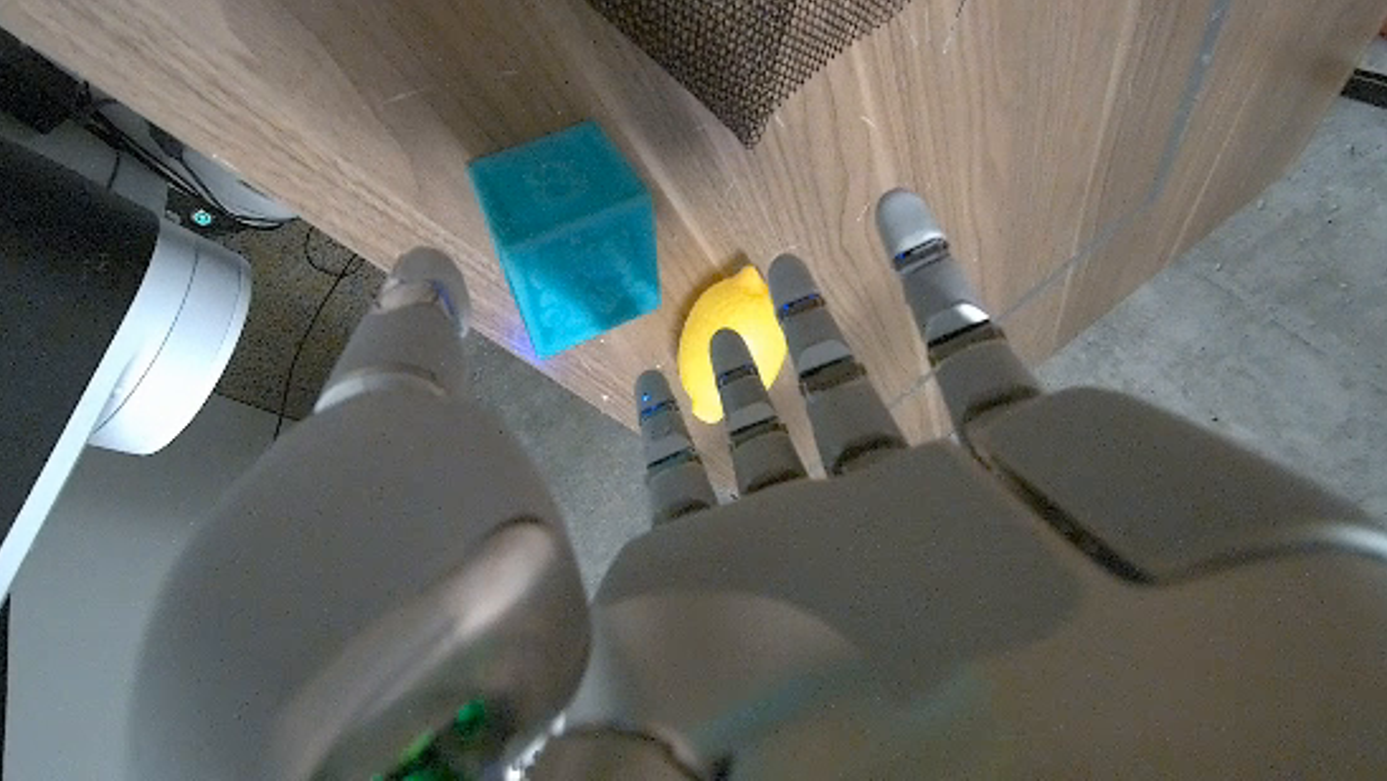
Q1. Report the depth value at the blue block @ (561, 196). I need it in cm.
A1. 20.2 centimetres

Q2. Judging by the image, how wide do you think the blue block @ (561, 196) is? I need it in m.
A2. 0.056 metres

